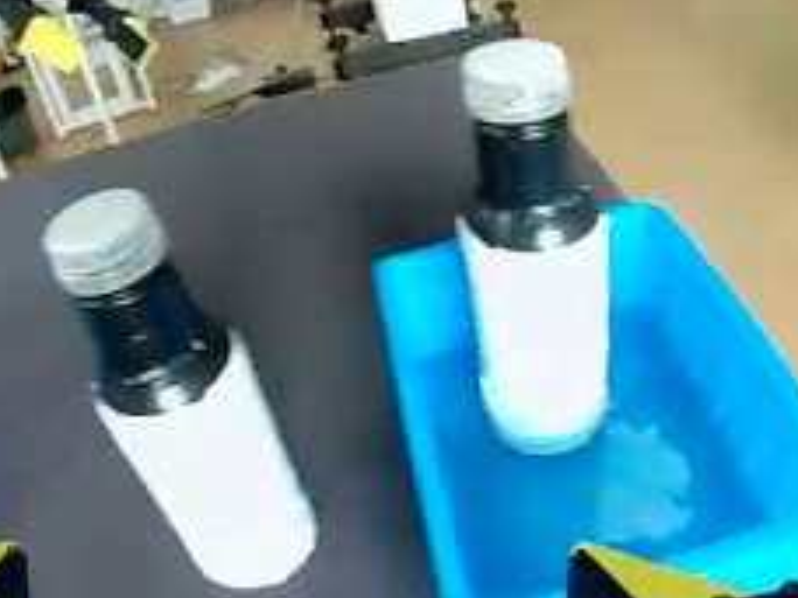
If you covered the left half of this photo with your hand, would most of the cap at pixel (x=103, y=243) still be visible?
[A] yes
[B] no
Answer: B
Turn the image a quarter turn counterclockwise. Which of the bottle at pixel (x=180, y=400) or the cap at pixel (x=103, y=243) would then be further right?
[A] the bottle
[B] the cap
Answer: A
